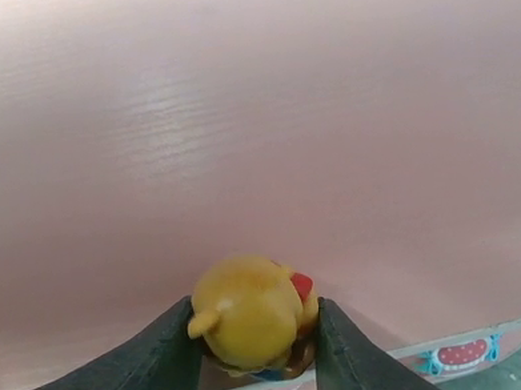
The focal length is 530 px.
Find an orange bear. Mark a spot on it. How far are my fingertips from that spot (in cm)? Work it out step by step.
Where the fingertips would meet: pixel (256, 311), depth ≈ 14.9 cm
Orange bear: pixel (252, 313), depth ≈ 11.8 cm
Forward = object depth − fingertip depth = 11.8 − 14.9 = -3.1 cm
Right of the fingertips ≈ 0.0 cm
Down from the fingertips ≈ -0.3 cm
Distance = √(forward² + right² + down²) = √((-3.1)² + 0.0² + (-0.3)²) = 3.1 cm
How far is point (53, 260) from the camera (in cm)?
16.2
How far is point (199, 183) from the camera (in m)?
0.17
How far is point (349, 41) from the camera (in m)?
0.20
